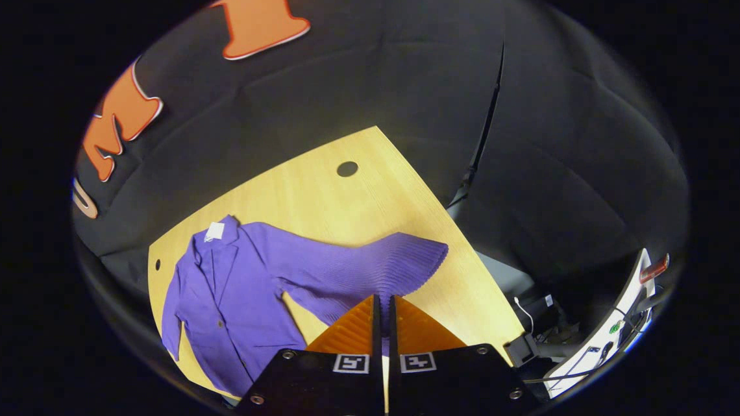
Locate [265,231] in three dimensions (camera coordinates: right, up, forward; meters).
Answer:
(-0.241, -0.060, 0.439)

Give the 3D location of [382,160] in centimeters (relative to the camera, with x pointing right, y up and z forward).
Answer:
(3.0, 13.8, 52.5)

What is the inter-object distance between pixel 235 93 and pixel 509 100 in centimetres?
70.8

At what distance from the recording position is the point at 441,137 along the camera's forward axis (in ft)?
2.100

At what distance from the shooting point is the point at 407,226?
0.404 m

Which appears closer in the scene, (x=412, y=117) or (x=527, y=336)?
(x=527, y=336)

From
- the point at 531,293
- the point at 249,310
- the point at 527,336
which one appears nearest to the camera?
the point at 527,336

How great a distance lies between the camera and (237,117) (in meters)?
0.349

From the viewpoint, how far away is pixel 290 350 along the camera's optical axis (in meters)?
0.064

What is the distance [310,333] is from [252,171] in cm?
50.8

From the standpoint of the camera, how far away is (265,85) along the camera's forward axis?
313mm

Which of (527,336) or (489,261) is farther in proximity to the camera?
(489,261)

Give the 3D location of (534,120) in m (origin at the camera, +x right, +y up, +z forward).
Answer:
(0.481, 0.299, 0.421)

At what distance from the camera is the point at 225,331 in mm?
293

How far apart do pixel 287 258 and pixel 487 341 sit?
0.421 meters

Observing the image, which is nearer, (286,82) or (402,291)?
(402,291)

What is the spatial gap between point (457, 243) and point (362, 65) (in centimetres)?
46.7

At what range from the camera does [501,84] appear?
0.416m

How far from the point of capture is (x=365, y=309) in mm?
119

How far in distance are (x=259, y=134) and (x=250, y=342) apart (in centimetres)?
53.0

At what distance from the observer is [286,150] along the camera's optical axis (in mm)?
538

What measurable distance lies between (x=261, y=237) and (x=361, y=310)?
39.4 cm

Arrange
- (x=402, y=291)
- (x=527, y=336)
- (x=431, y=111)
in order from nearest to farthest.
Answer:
(x=402, y=291), (x=527, y=336), (x=431, y=111)
